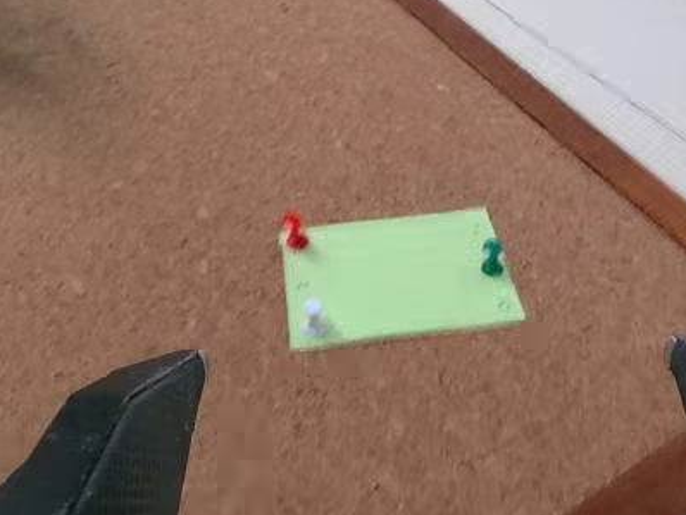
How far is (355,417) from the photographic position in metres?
0.194

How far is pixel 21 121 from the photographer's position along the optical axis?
0.280 metres

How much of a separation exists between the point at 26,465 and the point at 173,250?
0.563 ft

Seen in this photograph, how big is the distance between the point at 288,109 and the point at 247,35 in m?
0.058

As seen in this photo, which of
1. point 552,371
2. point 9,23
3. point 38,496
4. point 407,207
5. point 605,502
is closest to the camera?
point 38,496

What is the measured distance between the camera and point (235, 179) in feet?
0.845

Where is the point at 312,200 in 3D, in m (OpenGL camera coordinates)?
(-0.011, 0.020, -0.251)

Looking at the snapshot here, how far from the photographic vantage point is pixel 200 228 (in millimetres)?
242

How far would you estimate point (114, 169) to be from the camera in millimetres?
261

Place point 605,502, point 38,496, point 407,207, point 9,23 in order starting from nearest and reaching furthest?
point 38,496 < point 605,502 < point 407,207 < point 9,23

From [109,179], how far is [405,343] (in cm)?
12.9

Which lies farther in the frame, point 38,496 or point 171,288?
point 171,288

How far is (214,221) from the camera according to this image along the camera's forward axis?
0.799ft

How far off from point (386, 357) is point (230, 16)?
0.662 ft

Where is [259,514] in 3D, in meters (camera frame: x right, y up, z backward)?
(-0.022, -0.068, -0.175)

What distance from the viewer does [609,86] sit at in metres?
0.313

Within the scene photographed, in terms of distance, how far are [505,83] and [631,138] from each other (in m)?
0.059

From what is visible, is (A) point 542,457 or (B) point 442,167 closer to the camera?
(A) point 542,457

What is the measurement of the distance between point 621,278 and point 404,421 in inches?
3.68

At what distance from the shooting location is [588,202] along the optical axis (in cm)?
25.1

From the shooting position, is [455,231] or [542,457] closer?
[542,457]

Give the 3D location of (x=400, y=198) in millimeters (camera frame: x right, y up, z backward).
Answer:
(22, 21, -251)

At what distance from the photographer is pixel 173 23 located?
1.071 feet
